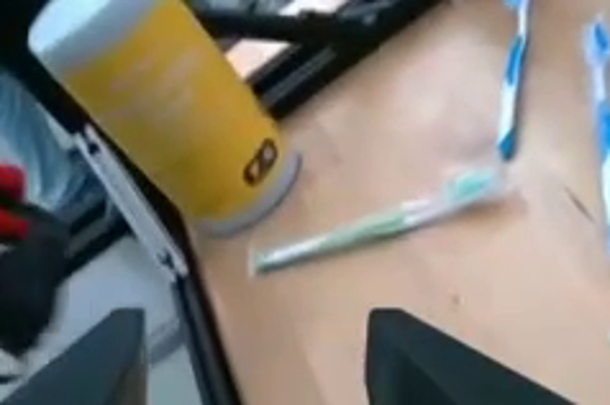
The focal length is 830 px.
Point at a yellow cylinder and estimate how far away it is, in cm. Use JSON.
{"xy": [121, 42], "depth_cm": 57.1}
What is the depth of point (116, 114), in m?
0.606
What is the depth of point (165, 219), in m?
0.704
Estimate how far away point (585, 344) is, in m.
0.415
